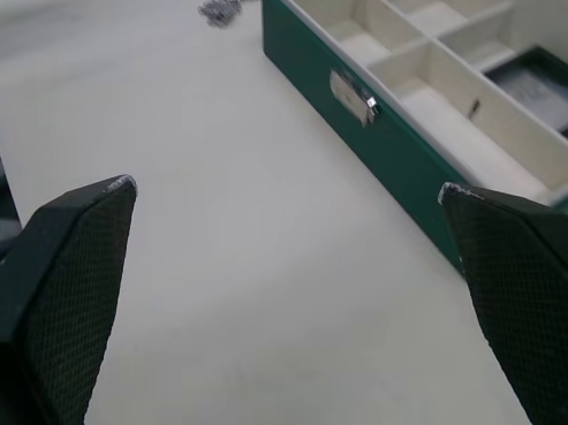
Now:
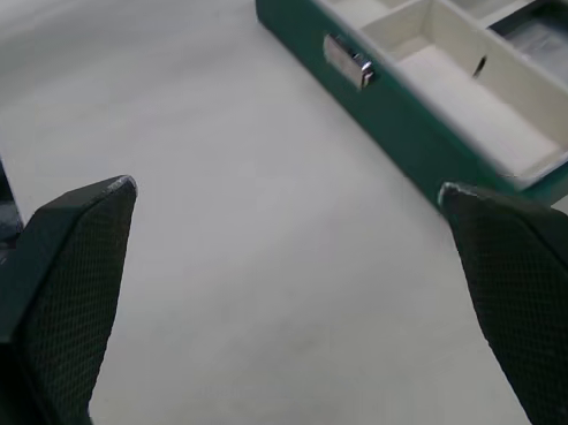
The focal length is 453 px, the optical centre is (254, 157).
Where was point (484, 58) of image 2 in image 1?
[477, 101]
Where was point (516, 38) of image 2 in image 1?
[507, 85]
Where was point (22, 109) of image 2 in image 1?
[29, 126]
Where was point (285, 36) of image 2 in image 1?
[290, 70]
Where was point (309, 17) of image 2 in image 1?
[317, 54]
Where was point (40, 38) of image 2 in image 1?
[50, 58]
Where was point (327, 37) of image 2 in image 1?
[334, 73]
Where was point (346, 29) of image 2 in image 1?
[352, 66]
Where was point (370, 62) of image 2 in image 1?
[375, 98]
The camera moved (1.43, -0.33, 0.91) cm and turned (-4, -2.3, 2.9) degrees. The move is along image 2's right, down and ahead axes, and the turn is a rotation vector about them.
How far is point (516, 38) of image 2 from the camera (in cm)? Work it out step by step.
In image 1: (507, 85)
Lens distortion: small
Without the rotation = (507, 85) rotated by (4, 2.3, -2.9) degrees = (530, 36)
Parallax in x = 530 − 516 = 14 px
Pixels from centre = 530 − 254 = 276 px
Depth = (focal length × move right − pixels from centre × move ahead) ÷ parallax = (453 × 1.43 − 276 × 0.91) ÷ 14 = (647.79 − 251.16) ÷ 14 = 396.63 ÷ 14 = 28.3 cm
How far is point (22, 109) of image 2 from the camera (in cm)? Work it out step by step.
In image 1: (29, 126)
Lens distortion: small
Without the rotation = (29, 126) rotated by (4, 2.3, -2.9) degrees = (48, 106)
Parallax in x = 48 − 22 = 26 px
Pixels from centre = 48 − 254 = -206 px
Depth = (focal length × move right − pixels from centre × move ahead) ÷ parallax = (453 × 1.43 − (-206) × 0.91) ÷ 26 = (647.79 − (-187.46)) ÷ 26 = 835.25 ÷ 26 = 32.1 cm
